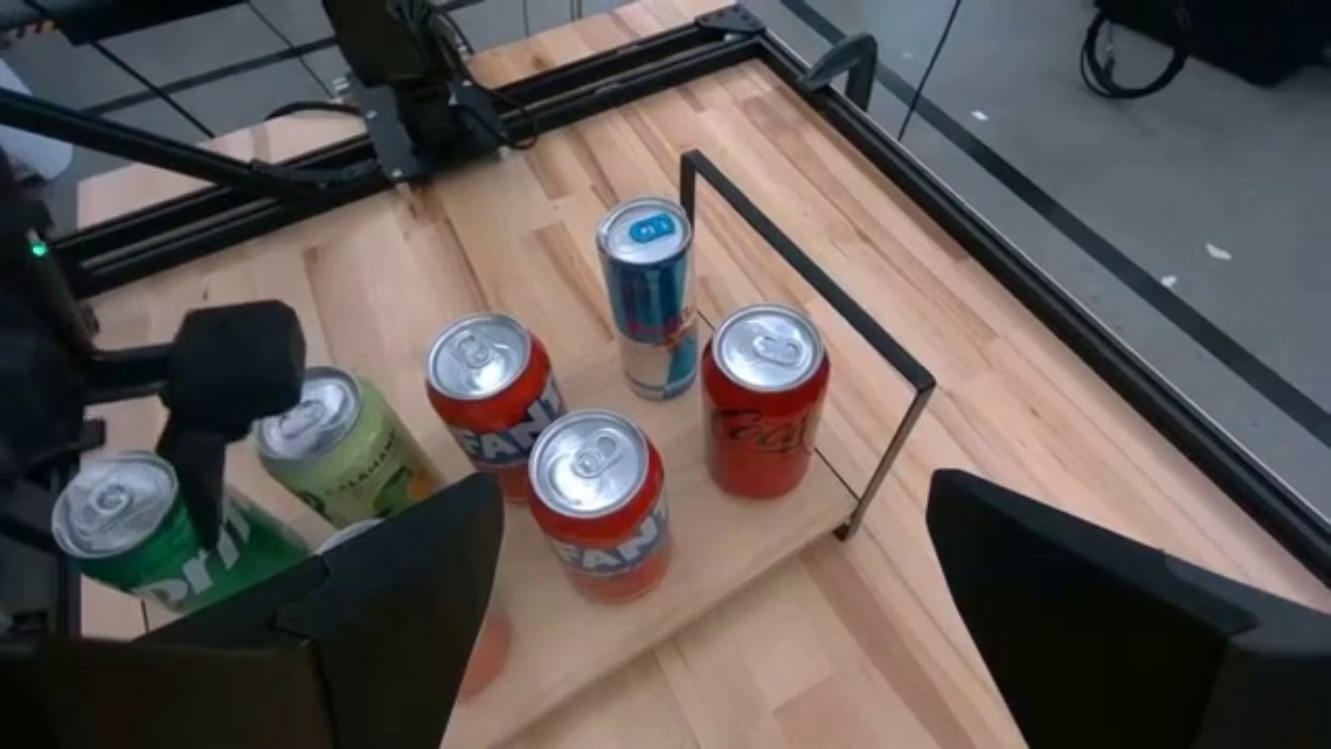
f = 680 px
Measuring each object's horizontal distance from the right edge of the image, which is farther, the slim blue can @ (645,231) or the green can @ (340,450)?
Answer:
the green can
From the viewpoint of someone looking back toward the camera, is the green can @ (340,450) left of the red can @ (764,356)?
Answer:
no
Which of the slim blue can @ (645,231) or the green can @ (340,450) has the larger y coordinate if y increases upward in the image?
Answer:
the slim blue can
